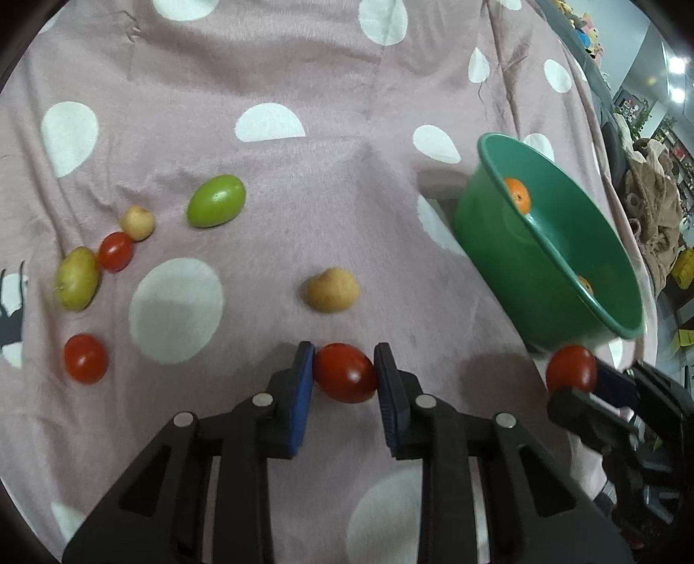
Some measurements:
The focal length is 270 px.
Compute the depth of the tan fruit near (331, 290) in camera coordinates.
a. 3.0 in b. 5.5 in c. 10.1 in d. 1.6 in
b
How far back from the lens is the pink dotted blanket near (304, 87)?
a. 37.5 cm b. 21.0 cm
b
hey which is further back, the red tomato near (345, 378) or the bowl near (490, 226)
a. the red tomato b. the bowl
b
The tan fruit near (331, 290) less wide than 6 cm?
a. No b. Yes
b
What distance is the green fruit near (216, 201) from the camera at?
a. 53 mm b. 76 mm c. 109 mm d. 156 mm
d
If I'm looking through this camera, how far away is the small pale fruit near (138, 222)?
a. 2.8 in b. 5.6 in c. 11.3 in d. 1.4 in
b
